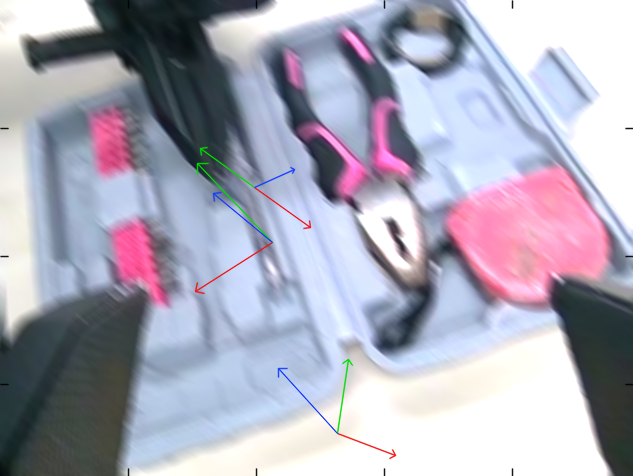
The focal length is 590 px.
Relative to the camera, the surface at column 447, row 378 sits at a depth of 240 mm.
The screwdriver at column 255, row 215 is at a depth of 272 mm.
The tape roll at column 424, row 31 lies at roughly 333 mm from the camera.
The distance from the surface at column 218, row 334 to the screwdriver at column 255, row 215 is 57 mm.
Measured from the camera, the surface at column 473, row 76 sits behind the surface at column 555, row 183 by 50 mm.
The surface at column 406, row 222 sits 262 mm from the camera.
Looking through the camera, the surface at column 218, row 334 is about 252 mm away.
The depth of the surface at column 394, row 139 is 282 mm.
